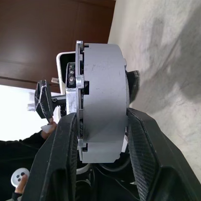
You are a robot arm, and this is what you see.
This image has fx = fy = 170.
The housing @ 102,100 appears at a camera distance of 94 millimetres.
From the viewpoint of this photo, the surface at 163,36 is 262 millimetres away.
The nearer to the camera, of the surface at 182,131 and the surface at 84,149, is the surface at 84,149.
From the housing @ 102,100 to the surface at 139,167 it is 39 millimetres.
